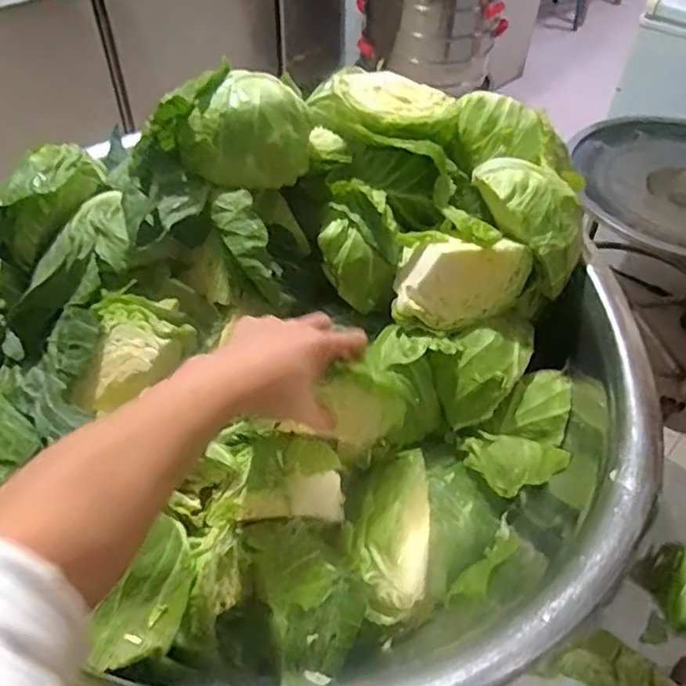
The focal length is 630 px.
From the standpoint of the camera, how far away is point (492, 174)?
0.620 metres

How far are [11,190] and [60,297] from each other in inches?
4.57

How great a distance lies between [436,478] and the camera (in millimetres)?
624

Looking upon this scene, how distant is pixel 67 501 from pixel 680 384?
1.712 meters

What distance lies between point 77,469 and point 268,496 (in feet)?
0.713

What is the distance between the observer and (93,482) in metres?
0.327

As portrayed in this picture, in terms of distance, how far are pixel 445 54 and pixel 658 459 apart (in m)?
2.516

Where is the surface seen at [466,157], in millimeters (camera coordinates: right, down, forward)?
(136, -204, 691)

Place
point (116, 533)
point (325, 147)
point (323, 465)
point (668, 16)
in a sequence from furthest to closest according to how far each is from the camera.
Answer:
point (668, 16), point (325, 147), point (323, 465), point (116, 533)

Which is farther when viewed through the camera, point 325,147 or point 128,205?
point 325,147

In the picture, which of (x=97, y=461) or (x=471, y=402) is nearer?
(x=97, y=461)

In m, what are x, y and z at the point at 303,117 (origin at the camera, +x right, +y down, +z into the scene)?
(-0.038, -0.215, 0.599)

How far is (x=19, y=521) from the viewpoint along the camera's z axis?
0.294m

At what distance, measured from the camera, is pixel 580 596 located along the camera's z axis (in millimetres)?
414

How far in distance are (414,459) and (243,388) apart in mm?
237

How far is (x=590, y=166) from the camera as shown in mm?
1649

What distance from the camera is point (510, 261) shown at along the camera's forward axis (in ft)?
1.988

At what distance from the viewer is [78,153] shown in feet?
2.077

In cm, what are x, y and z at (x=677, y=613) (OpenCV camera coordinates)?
(26.2, 21.2, 49.1)

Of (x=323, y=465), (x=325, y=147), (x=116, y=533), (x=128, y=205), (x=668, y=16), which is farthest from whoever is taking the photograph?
(x=668, y=16)

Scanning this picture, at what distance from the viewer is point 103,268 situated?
1.904 ft

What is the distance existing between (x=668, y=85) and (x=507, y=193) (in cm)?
154.0
